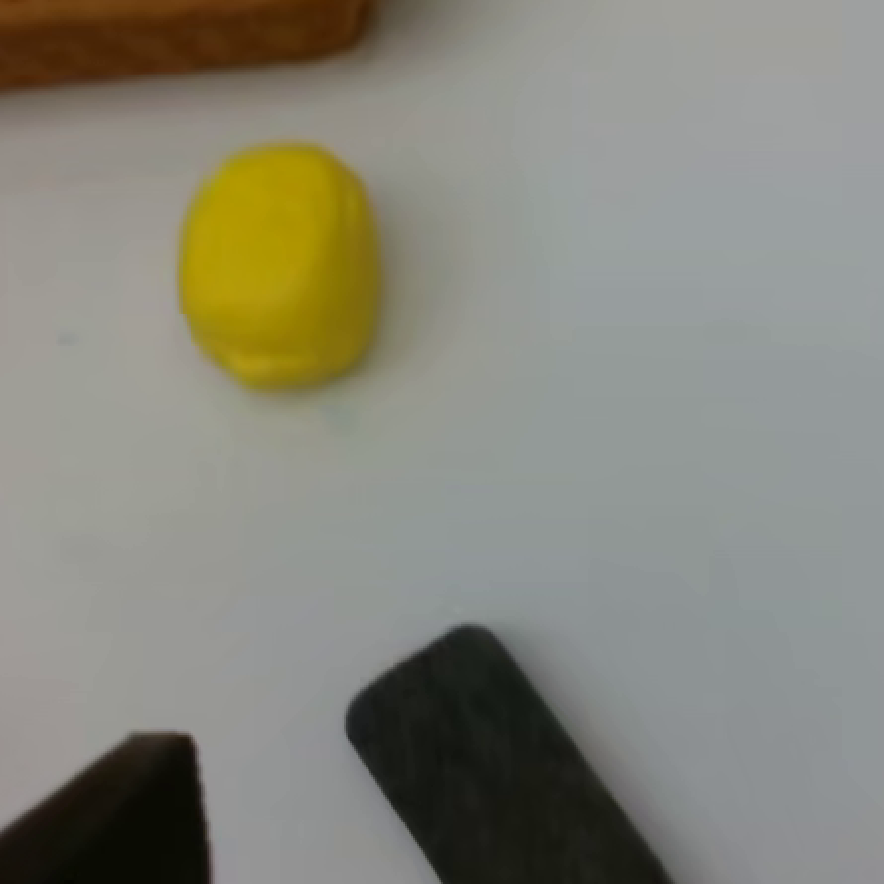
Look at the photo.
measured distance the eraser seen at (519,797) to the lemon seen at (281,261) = 167 millimeters.
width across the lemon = 60 millimeters.
